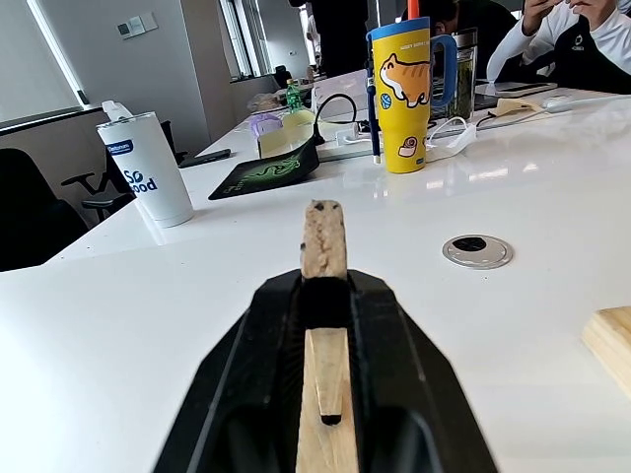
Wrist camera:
range to the narrow wooden strip at (324, 231): 9.2 cm
proximity winner the spot at pixel (298, 175) vs the spot at pixel (526, 91): the spot at pixel (298, 175)
camera-to-spot at pixel (220, 267) distance: 35.8 cm
camera depth of the spot at pixel (544, 101): 65.6 cm
closest to lens, the spot at pixel (9, 284) or the spot at pixel (530, 428): the spot at pixel (530, 428)
